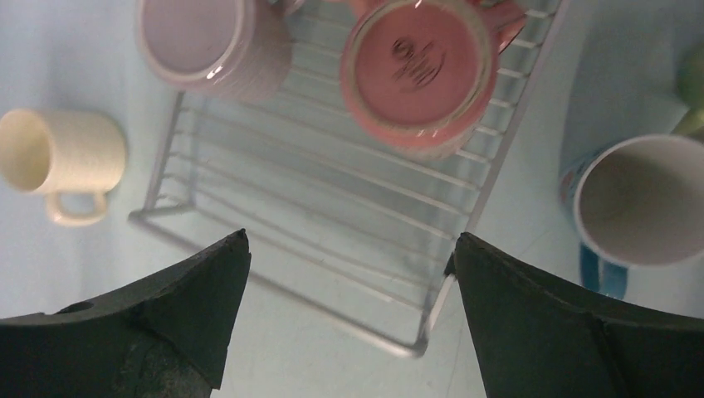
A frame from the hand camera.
If the speckled pink mug @ (419, 66) were pushed directly away from the blue mug @ (643, 202), would it move to the right or left in the image?
a) right b) left

b) left

With left and right reversed by mistake, which of the blue mug @ (643, 202) or the speckled pink mug @ (419, 66) would be picked as 'the one on the right'?
a) the blue mug b) the speckled pink mug

b) the speckled pink mug

